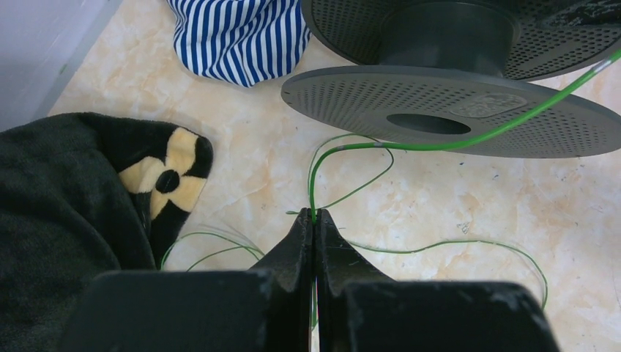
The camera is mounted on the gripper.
Question: Which of point (120, 42) or point (519, 176) is the shorter distance from the camera?
Answer: Point (519, 176)

Question: Depth reading at point (183, 244)? (Unit: mm)
Answer: 336 millimetres

Question: Please determine whether point (540, 20) is closer to the camera than point (597, 86). (Y/N)
Answer: Y

Question: Which is farther away in this picture, point (219, 211) or point (272, 287)?
Answer: Point (219, 211)

Question: Judging from the image, how far is point (519, 176) from point (540, 20)? (Unit: mm)
Answer: 200 millimetres

